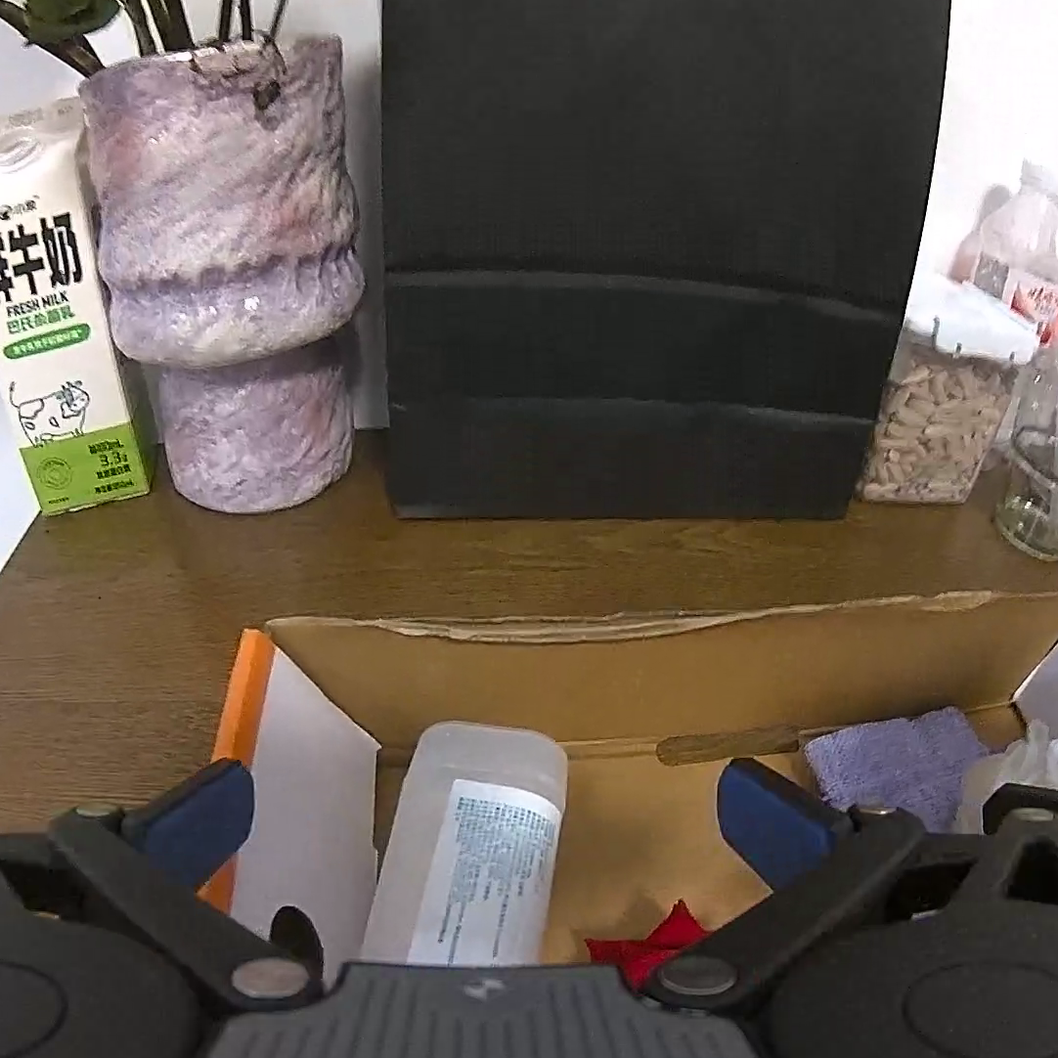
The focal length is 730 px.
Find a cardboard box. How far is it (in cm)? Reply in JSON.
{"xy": [647, 700], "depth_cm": 24.7}
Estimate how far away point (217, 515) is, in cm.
38.0
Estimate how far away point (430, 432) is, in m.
0.35
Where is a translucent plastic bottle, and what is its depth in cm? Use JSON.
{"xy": [462, 895], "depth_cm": 15.6}
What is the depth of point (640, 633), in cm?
22.5
